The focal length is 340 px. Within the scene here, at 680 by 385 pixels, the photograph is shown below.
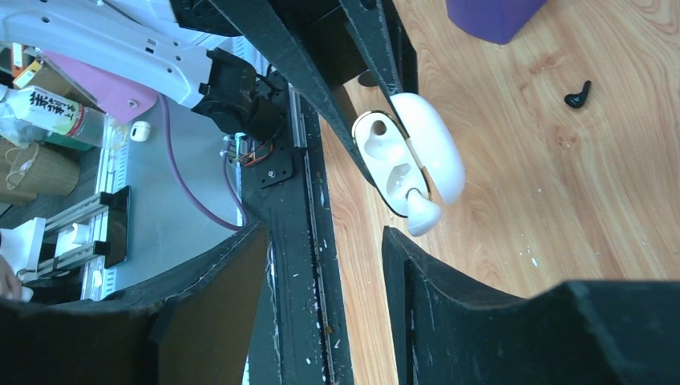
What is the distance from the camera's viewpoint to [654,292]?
33mm

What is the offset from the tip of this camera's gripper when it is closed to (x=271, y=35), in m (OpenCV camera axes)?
(-0.024, -0.090, 0.011)

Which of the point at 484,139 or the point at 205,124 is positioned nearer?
the point at 484,139

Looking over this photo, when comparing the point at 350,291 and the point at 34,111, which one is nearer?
the point at 350,291

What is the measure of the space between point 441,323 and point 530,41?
1.370ft

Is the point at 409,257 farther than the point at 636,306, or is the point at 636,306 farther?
the point at 409,257

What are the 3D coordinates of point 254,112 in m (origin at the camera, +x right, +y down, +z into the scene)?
(-0.113, -0.107, 0.475)

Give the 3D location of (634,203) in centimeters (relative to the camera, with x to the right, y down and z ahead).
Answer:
(26.0, 1.1, 29.7)

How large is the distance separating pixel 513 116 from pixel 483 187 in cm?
8.3

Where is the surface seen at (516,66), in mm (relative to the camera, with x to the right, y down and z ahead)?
(200, -138, 380)

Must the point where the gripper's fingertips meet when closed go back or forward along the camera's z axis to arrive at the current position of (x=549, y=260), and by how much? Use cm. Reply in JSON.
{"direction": "forward", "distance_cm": 16.9}

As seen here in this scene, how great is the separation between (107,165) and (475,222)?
2.718 ft

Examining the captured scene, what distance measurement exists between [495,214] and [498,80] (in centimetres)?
15.4

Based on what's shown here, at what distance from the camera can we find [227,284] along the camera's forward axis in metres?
0.096

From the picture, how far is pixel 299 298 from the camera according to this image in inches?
17.55

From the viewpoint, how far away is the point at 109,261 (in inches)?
27.07

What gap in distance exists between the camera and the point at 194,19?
27.2cm

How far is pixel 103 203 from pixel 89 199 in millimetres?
62

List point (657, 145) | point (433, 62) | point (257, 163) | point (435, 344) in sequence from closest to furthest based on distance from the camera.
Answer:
1. point (435, 344)
2. point (657, 145)
3. point (433, 62)
4. point (257, 163)

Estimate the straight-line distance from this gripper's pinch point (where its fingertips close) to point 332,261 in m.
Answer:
0.302

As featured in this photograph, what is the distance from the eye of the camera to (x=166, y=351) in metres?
0.062

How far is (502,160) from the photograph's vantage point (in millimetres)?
363

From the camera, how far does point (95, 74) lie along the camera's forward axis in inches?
26.81

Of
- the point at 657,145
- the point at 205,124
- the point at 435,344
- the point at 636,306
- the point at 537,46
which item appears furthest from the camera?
the point at 205,124

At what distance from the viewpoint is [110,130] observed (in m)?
0.826

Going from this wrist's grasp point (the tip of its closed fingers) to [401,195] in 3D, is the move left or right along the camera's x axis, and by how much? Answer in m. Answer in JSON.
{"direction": "right", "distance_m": 0.036}

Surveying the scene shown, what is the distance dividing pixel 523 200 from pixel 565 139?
7.3 centimetres
